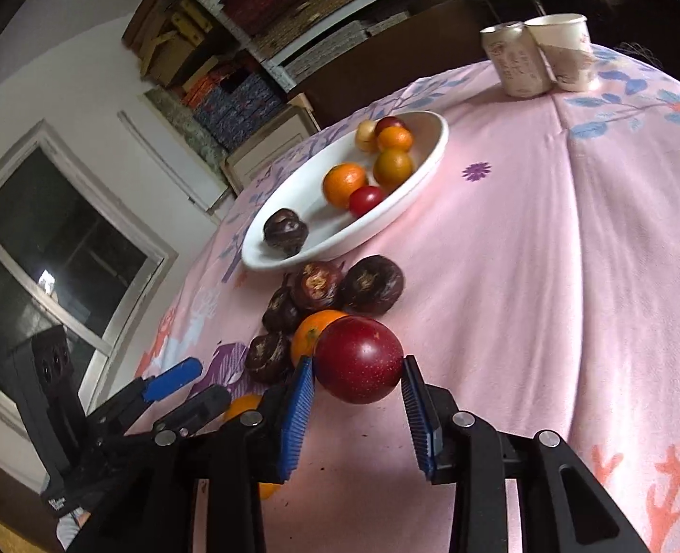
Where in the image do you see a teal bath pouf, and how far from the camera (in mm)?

Not in view

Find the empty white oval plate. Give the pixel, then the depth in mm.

Not in the image

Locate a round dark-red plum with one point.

(359, 360)

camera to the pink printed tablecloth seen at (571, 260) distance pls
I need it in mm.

~117 mm

